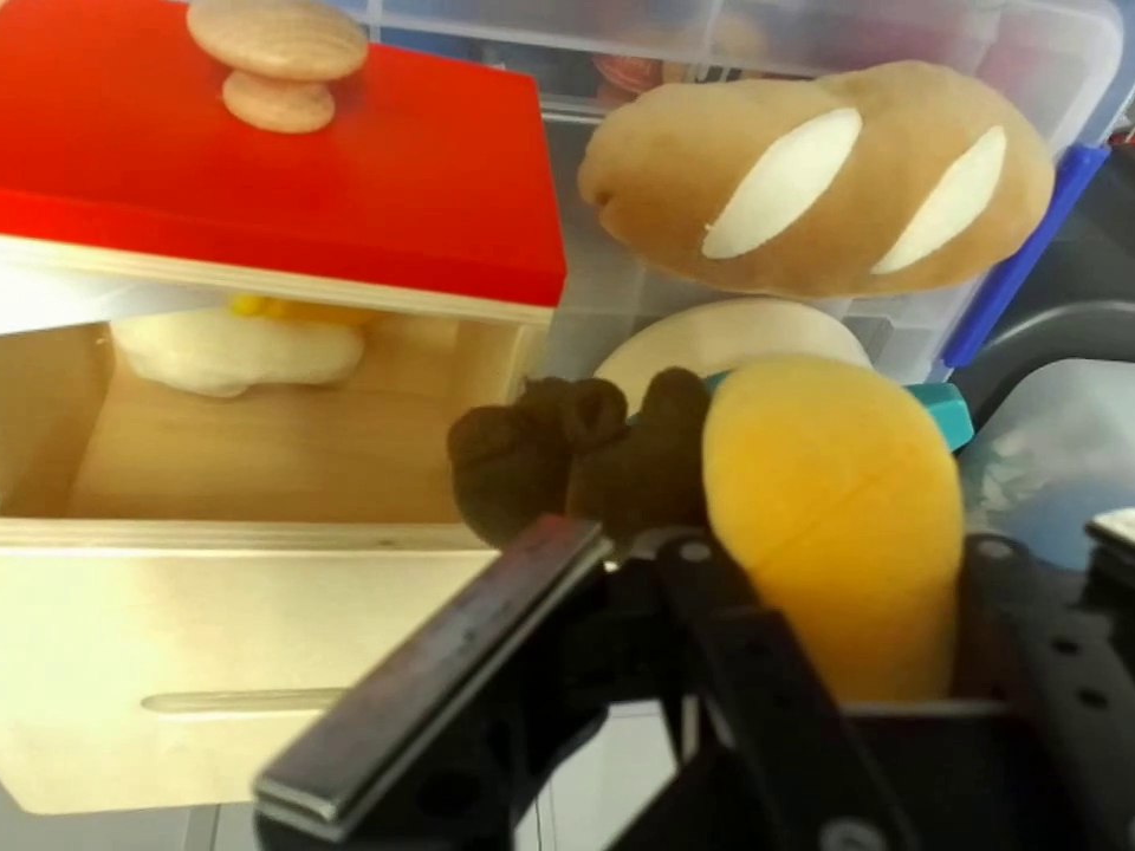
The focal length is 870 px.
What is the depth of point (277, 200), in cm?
16.0
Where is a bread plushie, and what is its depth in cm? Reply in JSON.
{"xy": [815, 177], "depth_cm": 21.3}
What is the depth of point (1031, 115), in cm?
27.1
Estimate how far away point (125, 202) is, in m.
0.149
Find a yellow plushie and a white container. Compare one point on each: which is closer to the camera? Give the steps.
Yellow plushie: pixel (840, 473), depth: about 13.1 cm
White container: pixel (721, 337), depth: about 28.8 cm
Comparison: 13.1 < 28.8
Answer: yellow plushie
